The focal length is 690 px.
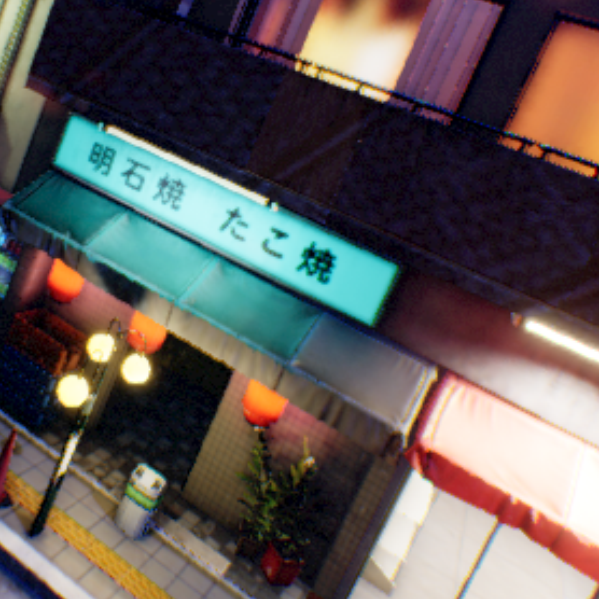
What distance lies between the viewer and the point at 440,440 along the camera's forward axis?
702 cm

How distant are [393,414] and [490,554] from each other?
5.94 meters

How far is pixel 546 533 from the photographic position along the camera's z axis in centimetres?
675

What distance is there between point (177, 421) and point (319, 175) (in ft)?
19.4

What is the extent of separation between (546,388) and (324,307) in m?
2.17

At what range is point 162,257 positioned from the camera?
7.87 metres

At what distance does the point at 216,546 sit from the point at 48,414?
105 inches

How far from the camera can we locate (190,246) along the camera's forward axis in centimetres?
793

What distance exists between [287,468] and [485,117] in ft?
15.2

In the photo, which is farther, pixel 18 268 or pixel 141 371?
pixel 18 268

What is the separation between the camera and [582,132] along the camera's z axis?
296 inches

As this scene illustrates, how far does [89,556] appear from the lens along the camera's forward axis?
747cm

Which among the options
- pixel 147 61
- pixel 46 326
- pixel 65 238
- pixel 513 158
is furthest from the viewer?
pixel 46 326

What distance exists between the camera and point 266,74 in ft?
21.1

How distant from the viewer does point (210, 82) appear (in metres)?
6.58

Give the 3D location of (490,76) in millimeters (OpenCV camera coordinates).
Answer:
(1871, -2289, 7209)

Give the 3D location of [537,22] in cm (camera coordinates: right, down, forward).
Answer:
(229, -276, 703)

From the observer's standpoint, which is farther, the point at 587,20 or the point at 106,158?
the point at 106,158

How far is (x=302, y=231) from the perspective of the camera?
7602 millimetres

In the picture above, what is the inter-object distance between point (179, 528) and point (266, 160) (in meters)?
4.64

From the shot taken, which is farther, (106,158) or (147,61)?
(106,158)

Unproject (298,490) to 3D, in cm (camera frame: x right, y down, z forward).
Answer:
(-11, 211, 853)

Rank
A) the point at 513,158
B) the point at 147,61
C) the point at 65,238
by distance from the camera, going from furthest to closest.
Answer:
the point at 65,238, the point at 147,61, the point at 513,158
